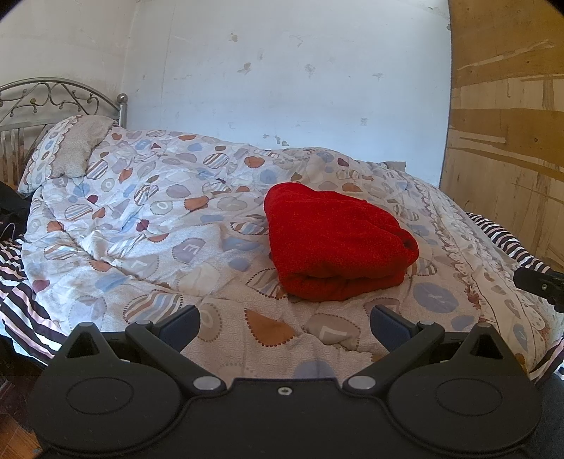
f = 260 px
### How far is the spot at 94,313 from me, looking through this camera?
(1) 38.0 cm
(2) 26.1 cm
(2) 26.1 cm

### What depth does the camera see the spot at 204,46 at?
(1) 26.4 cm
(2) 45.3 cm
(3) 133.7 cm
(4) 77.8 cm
(3) 133.7 cm

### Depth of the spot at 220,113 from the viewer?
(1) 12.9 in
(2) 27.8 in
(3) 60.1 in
(3) 60.1 in

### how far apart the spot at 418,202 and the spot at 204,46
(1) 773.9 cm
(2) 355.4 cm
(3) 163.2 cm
(3) 163.2 cm

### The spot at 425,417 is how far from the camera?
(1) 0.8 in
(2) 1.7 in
(2) 1.7 in

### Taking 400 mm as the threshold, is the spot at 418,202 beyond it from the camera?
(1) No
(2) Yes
(2) Yes

